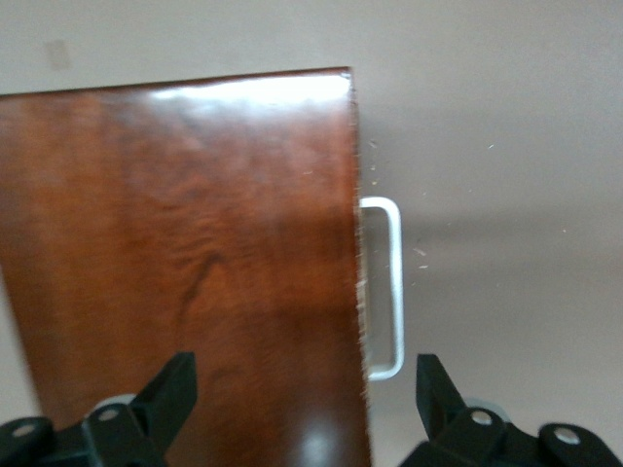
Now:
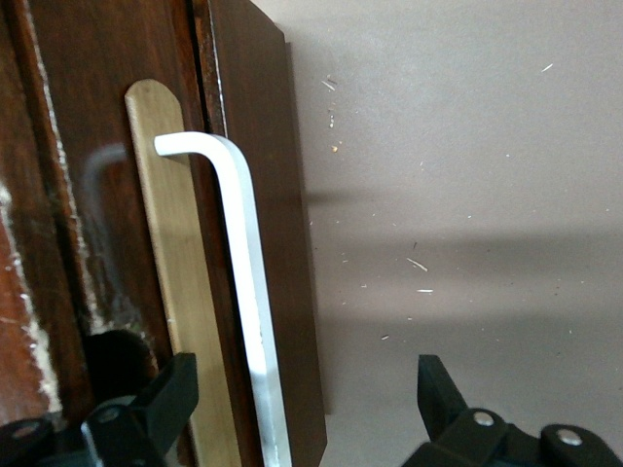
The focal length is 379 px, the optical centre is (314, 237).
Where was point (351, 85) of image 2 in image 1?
[386, 146]
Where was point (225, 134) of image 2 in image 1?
[361, 188]
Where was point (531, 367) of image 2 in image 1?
[478, 305]
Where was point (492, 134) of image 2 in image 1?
[462, 178]
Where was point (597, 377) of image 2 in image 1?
[509, 307]
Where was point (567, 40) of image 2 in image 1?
[499, 133]
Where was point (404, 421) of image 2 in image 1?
[408, 347]
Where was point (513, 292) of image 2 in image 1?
[470, 264]
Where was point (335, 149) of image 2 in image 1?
[374, 183]
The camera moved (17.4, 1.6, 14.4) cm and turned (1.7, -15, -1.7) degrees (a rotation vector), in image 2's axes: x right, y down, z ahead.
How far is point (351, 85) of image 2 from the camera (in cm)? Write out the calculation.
In image 1: (386, 146)
Lens distortion: small
Without the rotation = (386, 146) rotated by (-1.7, 15, 1.7) degrees = (499, 154)
Disparity in x = 499 - 351 = 148 px
Pixels from centre = 499 - 314 = 185 px
Depth = (focal length · move right - pixels from centre · move ahead) / disparity = (379 · 17.4 - 185 · 14.4) / 148 = (6594.6 - 2664) / 148 = 3930.6 / 148 = 26.6 cm
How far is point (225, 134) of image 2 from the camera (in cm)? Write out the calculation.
In image 1: (361, 188)
Lens distortion: small
Without the rotation = (361, 188) rotated by (-1.7, 15, 1.7) degrees = (469, 199)
Disparity in x = 469 - 225 = 244 px
Pixels from centre = 469 - 314 = 155 px
Depth = (focal length · move right - pixels from centre · move ahead) / disparity = (379 · 17.4 - 155 · 14.4) / 244 = (6594.6 - 2232) / 244 = 4362.6 / 244 = 17.9 cm
